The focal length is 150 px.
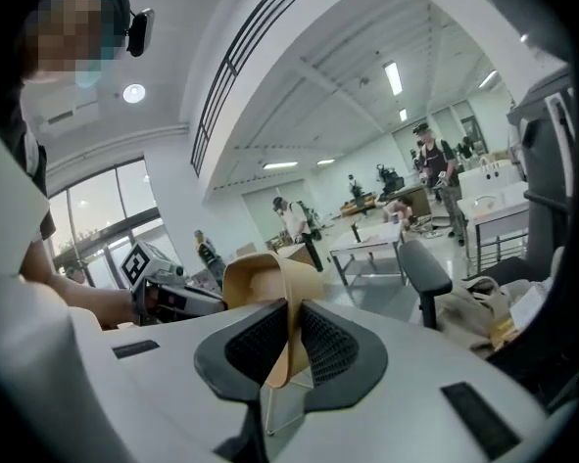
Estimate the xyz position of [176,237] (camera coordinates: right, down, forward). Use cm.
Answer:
(-285.9, 16.0, 328.9)

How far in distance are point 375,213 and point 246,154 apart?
437.5 cm

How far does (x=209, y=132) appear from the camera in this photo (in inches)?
95.16

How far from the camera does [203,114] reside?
7.439ft

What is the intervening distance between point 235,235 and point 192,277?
168.4 cm

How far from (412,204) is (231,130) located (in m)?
3.350

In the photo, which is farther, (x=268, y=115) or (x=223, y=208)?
(x=223, y=208)

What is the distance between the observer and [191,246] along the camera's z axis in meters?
3.474

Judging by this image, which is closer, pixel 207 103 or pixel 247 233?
pixel 207 103

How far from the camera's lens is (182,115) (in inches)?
112.97

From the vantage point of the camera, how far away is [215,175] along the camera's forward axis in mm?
2724

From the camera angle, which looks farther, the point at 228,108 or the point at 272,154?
the point at 272,154

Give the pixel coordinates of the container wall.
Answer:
(267, 280)

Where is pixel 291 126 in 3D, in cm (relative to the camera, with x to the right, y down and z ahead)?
(2.2, -206.0, 255.1)

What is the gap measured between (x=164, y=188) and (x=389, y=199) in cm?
539.4

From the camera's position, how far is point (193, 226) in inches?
140.12

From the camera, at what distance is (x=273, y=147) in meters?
3.167

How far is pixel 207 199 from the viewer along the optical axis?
371.3 cm
